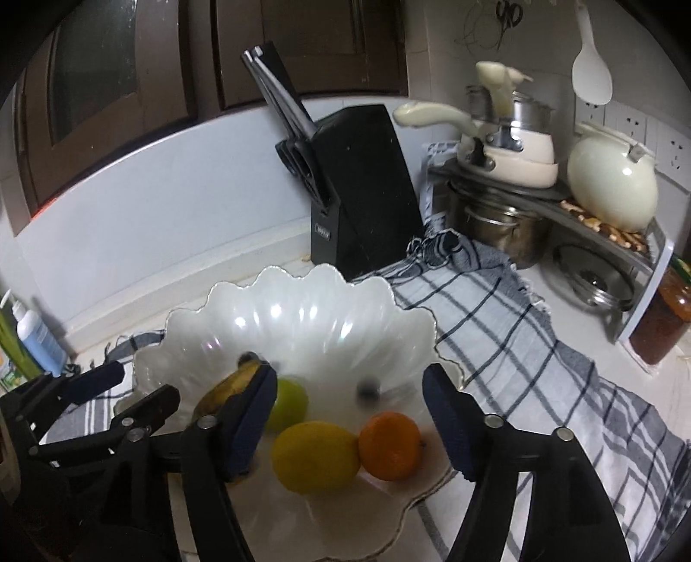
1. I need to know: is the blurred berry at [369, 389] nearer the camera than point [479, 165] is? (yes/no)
Yes.
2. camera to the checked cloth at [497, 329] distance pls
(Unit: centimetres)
27.9
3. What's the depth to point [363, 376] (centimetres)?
24.4
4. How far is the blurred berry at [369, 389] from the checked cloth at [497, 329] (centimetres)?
16.9
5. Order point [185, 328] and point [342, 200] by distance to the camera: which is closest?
point [185, 328]
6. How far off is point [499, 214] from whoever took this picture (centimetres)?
32.4
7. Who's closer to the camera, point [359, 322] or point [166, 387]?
point [166, 387]
